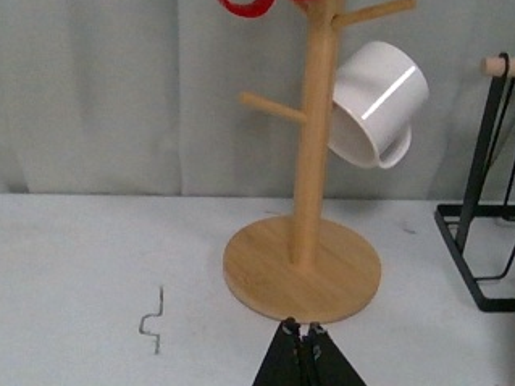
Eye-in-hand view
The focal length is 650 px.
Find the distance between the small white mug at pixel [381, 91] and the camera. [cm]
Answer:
44.9 cm.
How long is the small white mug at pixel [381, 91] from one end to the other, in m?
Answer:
About 0.091 m.
